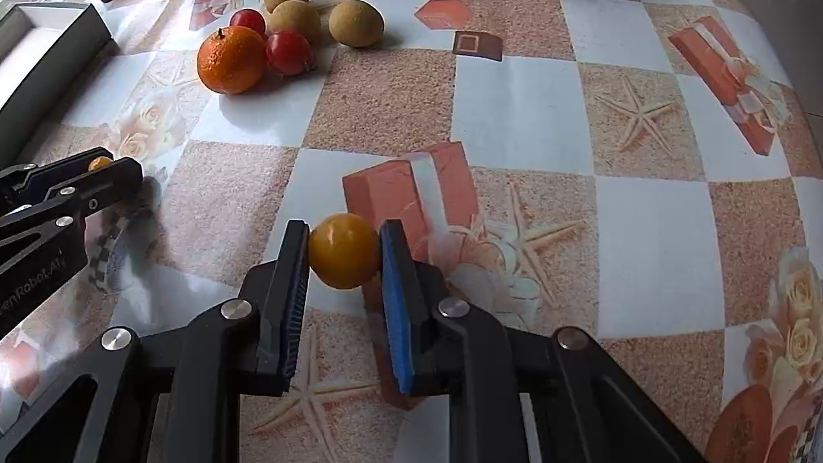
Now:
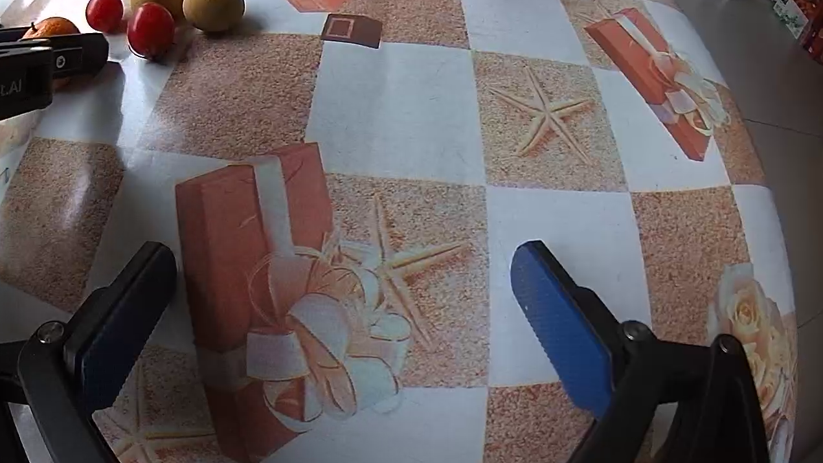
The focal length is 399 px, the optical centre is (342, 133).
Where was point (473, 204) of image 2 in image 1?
[585, 191]
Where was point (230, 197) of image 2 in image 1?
[392, 187]
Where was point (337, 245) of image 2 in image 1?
[482, 224]
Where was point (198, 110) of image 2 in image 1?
[355, 115]
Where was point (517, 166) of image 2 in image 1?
[618, 160]
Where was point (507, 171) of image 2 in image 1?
[610, 164]
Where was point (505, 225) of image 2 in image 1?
[610, 207]
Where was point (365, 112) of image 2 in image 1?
[497, 116]
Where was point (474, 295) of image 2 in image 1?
[588, 263]
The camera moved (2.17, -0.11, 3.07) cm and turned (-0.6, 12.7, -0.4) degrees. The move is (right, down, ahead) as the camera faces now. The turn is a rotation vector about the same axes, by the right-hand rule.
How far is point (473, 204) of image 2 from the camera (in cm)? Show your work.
Match in image 1: (585, 191)
Lens distortion: too large to triangulate
Depth by eye ≈ 12.4 cm
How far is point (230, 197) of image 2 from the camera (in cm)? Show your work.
Match in image 1: (392, 187)
Lens distortion: small
Without the rotation = (392, 187) rotated by (0.6, -12.7, 0.4) degrees = (303, 183)
Parallax in x = 303 - 230 = 73 px
Pixels from centre = 303 - 342 = -39 px
Depth = (focal length · move right - pixels from centre · move ahead) / parallax = (399 · 2.17 - (-39) · 3.07) / 73 = (865.83 - (-119.73)) / 73 = 985.56 / 73 = 13.5 cm
